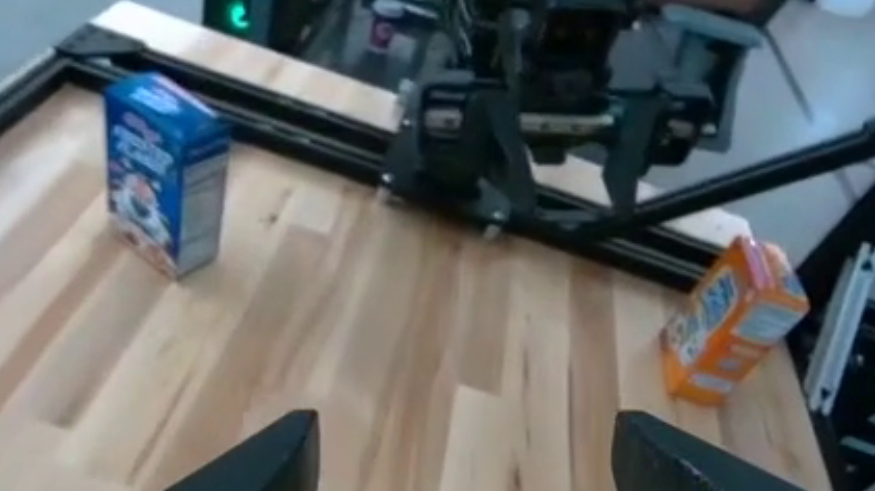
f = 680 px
Q1. what's the side-to-side gap from the fingers to the orange box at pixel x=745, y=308
A) 230 mm right
B) 230 mm left
A1. A

Q2. What forward advance puts the fingertips level with the orange box?
A) 190 mm
B) 98 mm
C) 50 mm
D) 368 mm
A2. D

